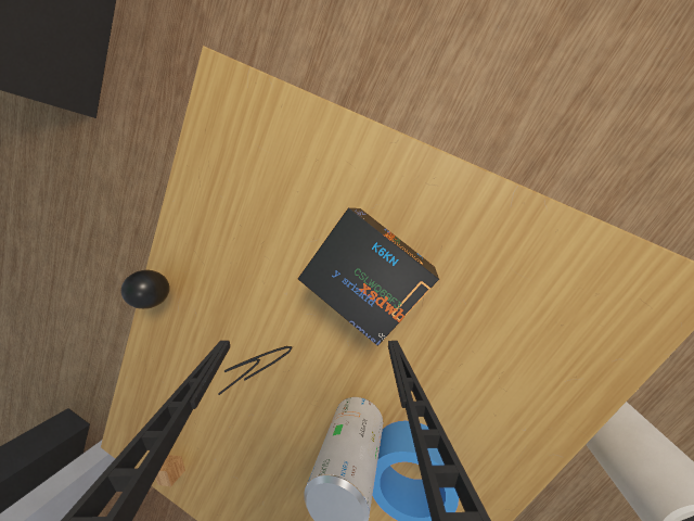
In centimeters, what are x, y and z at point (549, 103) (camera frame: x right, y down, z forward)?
(63.6, -49.3, 83.8)

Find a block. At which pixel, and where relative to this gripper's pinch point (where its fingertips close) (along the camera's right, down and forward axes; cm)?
(170,470), offset (-27.9, 31.1, 30.5)

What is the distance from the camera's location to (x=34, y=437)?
1.522 metres

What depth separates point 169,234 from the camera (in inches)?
15.67

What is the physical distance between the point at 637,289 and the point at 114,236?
73.31 inches

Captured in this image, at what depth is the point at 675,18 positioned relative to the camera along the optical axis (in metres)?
0.737

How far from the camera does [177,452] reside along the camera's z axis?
0.476 meters

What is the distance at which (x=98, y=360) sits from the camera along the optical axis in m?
1.571

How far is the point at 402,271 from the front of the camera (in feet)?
0.847

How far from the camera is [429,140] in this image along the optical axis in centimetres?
93.9

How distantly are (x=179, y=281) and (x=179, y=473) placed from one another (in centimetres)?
34.8

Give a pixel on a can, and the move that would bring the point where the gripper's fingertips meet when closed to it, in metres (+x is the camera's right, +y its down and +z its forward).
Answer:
(346,464), offset (0.020, 0.157, 0.118)

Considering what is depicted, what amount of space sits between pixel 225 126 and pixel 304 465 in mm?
501

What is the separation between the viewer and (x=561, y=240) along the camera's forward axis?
276mm

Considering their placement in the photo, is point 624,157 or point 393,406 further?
point 624,157

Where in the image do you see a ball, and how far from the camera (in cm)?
(145, 289), 36.7 cm

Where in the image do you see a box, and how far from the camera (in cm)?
(368,275), 26.7 cm

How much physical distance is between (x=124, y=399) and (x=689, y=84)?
1.588 meters

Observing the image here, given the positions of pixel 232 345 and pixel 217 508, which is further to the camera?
pixel 217 508

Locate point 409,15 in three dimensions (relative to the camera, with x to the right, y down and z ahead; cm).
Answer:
(20.8, -81.6, 89.0)

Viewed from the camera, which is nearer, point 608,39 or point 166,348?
point 166,348
